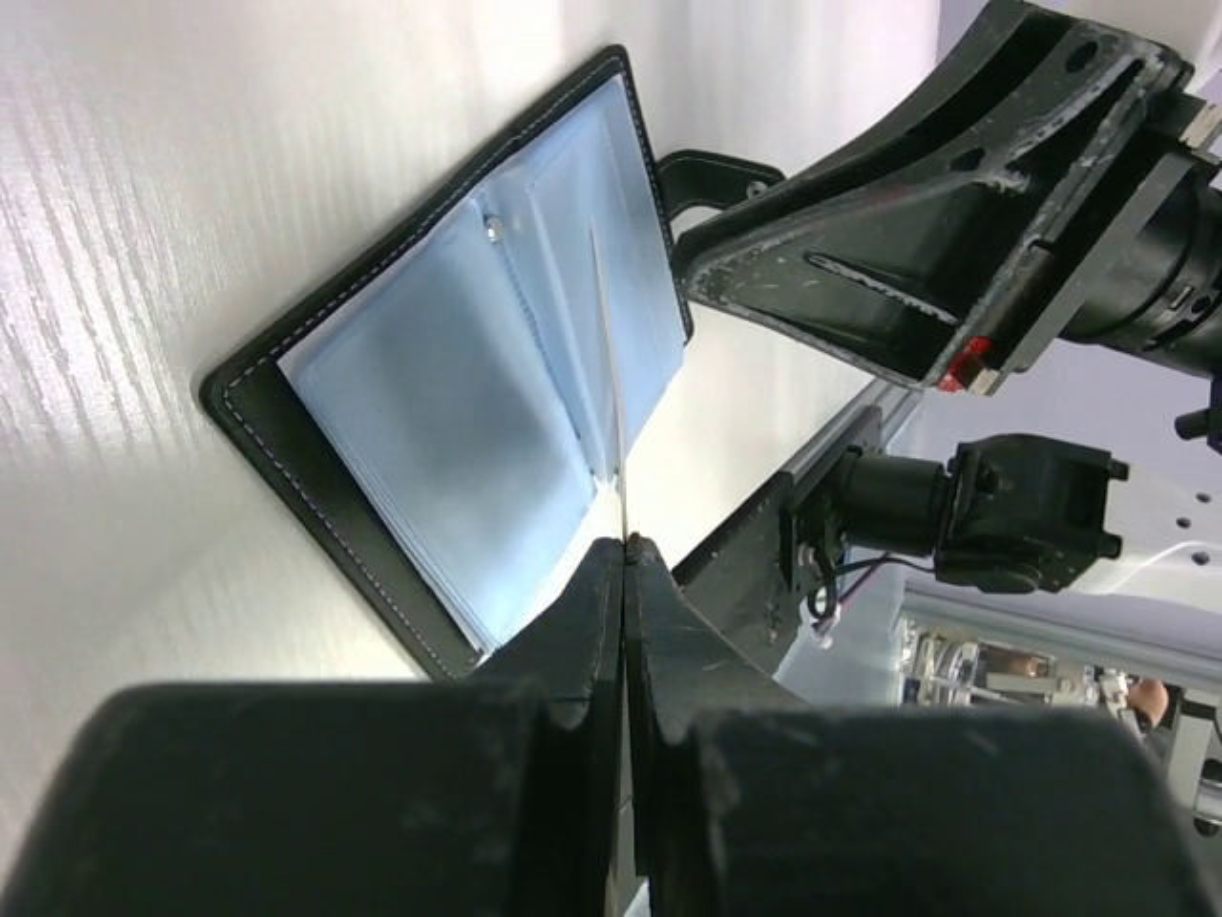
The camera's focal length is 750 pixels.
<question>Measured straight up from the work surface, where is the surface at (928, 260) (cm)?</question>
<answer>~8.8cm</answer>
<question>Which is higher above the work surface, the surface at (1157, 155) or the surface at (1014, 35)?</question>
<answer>the surface at (1157, 155)</answer>
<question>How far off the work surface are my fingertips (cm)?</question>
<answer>~5.7cm</answer>
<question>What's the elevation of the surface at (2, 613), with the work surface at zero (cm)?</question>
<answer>~0.0cm</answer>
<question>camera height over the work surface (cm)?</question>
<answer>~12.8cm</answer>
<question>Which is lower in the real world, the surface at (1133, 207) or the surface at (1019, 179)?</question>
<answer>the surface at (1019, 179)</answer>
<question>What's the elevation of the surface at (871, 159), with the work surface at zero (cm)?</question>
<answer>~7.0cm</answer>
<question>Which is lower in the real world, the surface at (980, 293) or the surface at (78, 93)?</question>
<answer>the surface at (78, 93)</answer>
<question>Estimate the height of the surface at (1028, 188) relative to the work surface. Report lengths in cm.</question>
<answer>~11.2cm</answer>
